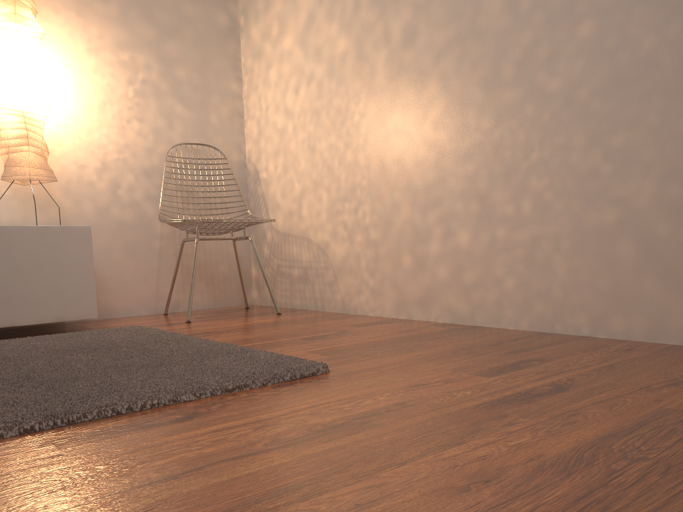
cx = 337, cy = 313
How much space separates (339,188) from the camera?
9.16ft

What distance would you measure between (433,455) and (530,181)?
142cm

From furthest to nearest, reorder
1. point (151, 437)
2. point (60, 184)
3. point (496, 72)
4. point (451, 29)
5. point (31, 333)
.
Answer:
point (60, 184) > point (31, 333) > point (451, 29) > point (496, 72) > point (151, 437)

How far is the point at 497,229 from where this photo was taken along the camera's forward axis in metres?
2.13

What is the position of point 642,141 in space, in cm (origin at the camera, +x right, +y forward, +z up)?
(89, 172, 50)

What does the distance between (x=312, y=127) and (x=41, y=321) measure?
1531mm

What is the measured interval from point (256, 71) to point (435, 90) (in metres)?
1.35

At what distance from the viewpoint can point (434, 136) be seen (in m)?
2.31

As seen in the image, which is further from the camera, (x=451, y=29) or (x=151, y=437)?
(x=451, y=29)

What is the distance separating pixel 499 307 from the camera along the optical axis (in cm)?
215

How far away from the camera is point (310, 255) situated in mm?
3017

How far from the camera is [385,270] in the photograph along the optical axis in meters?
2.60

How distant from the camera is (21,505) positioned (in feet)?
2.41

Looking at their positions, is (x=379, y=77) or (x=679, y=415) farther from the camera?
(x=379, y=77)

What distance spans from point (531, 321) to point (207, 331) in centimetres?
123

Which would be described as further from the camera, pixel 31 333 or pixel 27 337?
pixel 31 333

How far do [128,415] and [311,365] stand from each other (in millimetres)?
480

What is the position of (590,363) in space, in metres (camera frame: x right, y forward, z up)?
(0.64, 1.48, -0.13)

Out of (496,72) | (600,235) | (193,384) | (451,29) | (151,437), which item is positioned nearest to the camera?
(151,437)

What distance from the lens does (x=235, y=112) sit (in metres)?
3.35

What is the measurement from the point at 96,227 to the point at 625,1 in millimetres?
2403

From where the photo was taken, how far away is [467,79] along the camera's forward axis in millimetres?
2171

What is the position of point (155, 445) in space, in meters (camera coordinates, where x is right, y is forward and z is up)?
(-0.29, 0.95, -0.21)
